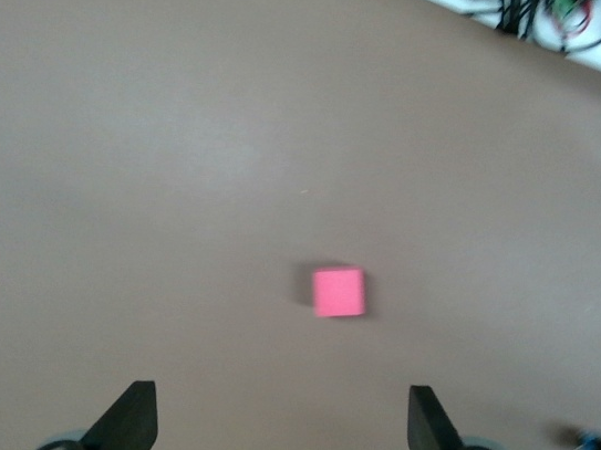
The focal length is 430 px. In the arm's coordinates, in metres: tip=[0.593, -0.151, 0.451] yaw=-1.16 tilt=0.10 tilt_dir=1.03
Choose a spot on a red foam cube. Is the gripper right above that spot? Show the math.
Red foam cube: at (340, 294)
Where the gripper would land: (321, 292)
Error right in the image ≈ 0.025 m
Error up in the image ≈ -0.002 m
Image right, in the arm's axes = (cos(yaw), sin(yaw)) = (cos(-1.16), sin(-1.16)) = (0.399, -0.917)
Image up, in the arm's axes = (-sin(yaw), cos(yaw)) = (0.917, 0.399)
Move = error right × image right + error up × image up = 0.025 × (0.399, -0.917) + (-0.002) × (0.917, 0.399) = (0.008, -0.024) m
Target = tip + move = (0.593, -0.151) + (0.008, -0.024) = (0.601, -0.175) m
Length of the move = √(0.008² + (-0.024)²) = 0.025 m
Lined up (within 0.02 m)? 0.025 ≥ 0.02, so no
